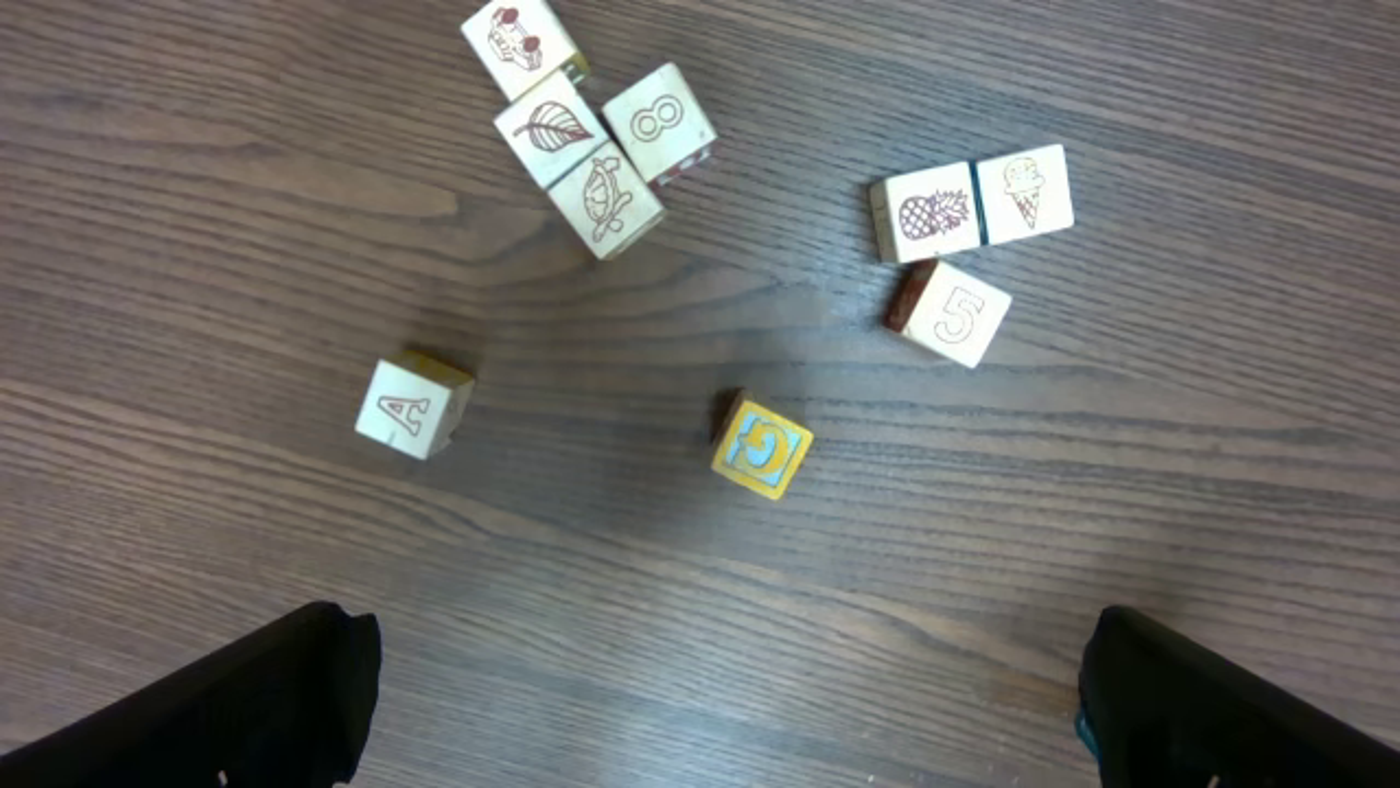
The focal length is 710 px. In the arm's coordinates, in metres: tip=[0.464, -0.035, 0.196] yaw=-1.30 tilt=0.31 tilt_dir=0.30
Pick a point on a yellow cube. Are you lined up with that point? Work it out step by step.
Yellow cube: pixel (766, 441)
Where the gripper would land: (704, 405)
Offset right in the picture ~ 0.024 m
Offset up in the picture ~ -0.009 m
Picture right, in the arm's axes = (cos(yaw), sin(yaw)) = (cos(-1.30), sin(-1.30)) = (0.267, -0.964)
Picture up, in the arm's axes = (-sin(yaw), cos(yaw)) = (0.964, 0.267)
Move = offset right * picture right + offset up * picture up = 0.024 * (0.267, -0.964) + (-0.009) * (0.964, 0.267) = (-0.002, -0.026) m
Goal = tip + move = (0.464, -0.035) + (-0.002, -0.026) = (0.462, -0.061) m
Length of the move = sqrt((-0.002)**2 + (-0.026)**2) = 0.026 m
Lined up (within 0.02 m)? 0.026 >= 0.02, so no
